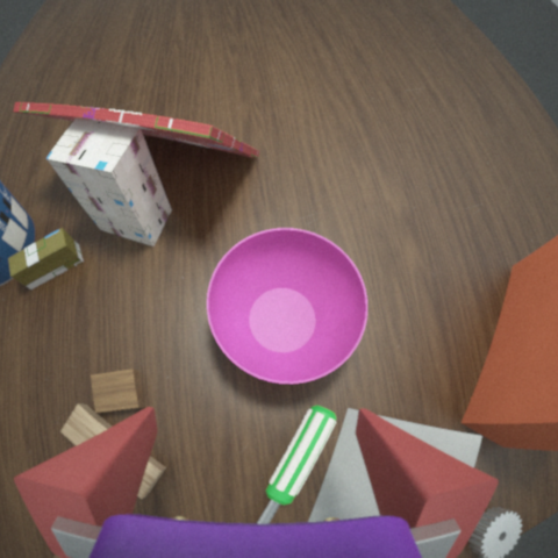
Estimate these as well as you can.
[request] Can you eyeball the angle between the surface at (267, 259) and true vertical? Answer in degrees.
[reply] Approximately 30 degrees.
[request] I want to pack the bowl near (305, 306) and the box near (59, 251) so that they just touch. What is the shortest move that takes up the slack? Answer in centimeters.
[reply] Approximately 13.1 cm.
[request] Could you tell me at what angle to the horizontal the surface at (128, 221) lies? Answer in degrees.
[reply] Approximately 90 degrees.
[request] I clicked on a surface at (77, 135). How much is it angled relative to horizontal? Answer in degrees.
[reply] Approximately 0 degrees.
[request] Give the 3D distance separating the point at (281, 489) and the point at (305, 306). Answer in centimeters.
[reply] Approximately 13.9 cm.
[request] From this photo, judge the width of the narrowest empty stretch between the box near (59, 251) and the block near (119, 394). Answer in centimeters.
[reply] Approximately 10.1 cm.
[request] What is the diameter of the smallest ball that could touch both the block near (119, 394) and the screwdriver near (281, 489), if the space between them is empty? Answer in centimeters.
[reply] Approximately 10.7 cm.
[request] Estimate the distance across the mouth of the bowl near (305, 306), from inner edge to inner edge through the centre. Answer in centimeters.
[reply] Approximately 10.1 cm.
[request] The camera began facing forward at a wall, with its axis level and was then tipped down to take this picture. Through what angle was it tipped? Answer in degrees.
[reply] Approximately 69 degrees.
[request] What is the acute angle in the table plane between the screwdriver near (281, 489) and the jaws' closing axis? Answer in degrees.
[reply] Approximately 62 degrees.
